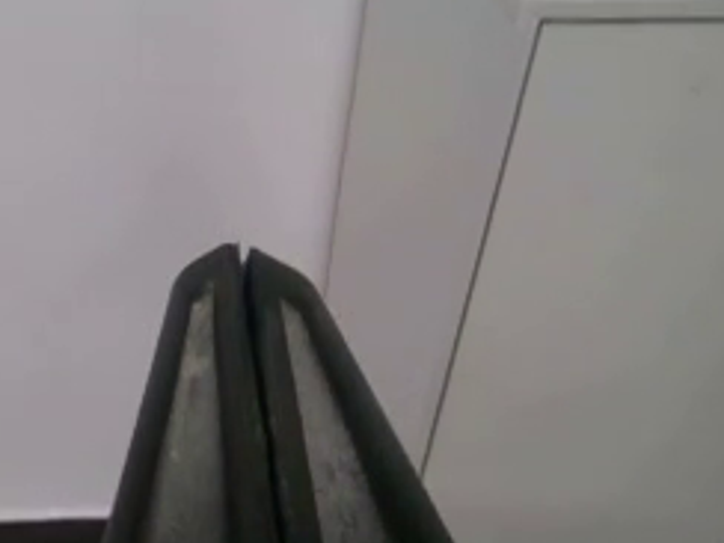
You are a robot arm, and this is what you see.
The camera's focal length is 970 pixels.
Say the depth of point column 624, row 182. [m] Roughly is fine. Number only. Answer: 0.49
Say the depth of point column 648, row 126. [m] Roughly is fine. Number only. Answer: 0.48
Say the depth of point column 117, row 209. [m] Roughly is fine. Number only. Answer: 0.73
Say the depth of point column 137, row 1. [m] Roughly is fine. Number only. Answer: 0.65
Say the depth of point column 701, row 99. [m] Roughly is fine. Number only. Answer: 0.48
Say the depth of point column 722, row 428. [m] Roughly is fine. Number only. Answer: 0.63
